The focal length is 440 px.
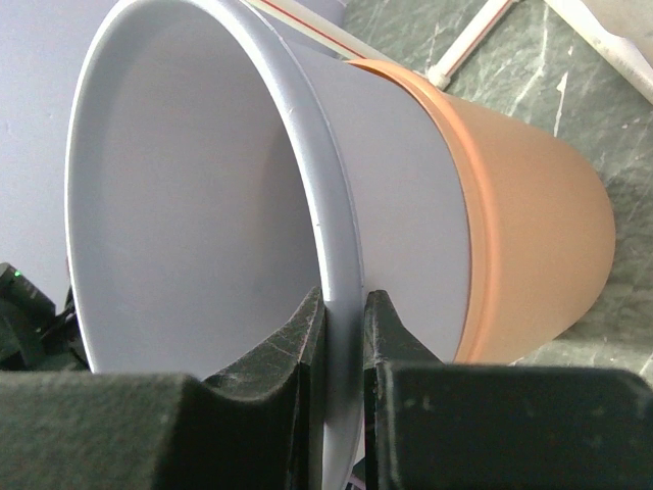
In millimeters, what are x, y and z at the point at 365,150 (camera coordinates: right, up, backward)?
(14, 33, -153)

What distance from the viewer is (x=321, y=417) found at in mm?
115

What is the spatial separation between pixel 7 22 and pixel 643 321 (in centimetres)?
83.3

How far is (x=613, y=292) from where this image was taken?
0.366 m

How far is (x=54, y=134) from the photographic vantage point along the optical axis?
67.2 cm

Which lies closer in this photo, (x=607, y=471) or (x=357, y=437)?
(x=607, y=471)

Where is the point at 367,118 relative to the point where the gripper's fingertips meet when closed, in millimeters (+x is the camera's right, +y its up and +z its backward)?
(7, 65, -16)

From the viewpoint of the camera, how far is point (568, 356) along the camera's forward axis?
1.272ft

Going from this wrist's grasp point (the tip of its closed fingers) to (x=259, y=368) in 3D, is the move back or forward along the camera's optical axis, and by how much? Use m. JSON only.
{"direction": "back", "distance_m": 0.066}

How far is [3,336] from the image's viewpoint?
36.6cm

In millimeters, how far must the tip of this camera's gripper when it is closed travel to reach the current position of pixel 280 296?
183

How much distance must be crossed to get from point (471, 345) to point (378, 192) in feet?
0.326

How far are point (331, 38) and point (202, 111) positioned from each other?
303 millimetres

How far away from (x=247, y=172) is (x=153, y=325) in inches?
4.55

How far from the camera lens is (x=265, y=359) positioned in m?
0.087

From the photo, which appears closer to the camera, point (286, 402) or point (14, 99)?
point (286, 402)

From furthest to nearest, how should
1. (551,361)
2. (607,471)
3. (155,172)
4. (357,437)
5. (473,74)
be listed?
(473,74) → (551,361) → (155,172) → (357,437) → (607,471)

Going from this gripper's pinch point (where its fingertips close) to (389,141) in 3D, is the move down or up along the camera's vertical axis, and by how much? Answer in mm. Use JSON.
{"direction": "up", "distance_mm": 58}

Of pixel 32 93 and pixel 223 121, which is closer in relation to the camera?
pixel 223 121

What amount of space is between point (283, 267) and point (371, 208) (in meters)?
0.185

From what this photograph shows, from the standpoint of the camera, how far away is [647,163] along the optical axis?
1.193 ft

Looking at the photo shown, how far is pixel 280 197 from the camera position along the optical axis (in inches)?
12.21

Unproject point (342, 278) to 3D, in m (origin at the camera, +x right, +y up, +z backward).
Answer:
(0.005, -0.009, -0.123)

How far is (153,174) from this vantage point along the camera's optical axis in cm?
28.2

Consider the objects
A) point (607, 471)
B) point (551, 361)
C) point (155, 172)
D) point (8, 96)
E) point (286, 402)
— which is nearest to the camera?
point (607, 471)

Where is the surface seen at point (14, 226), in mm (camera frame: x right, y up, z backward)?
(-432, 26, -656)
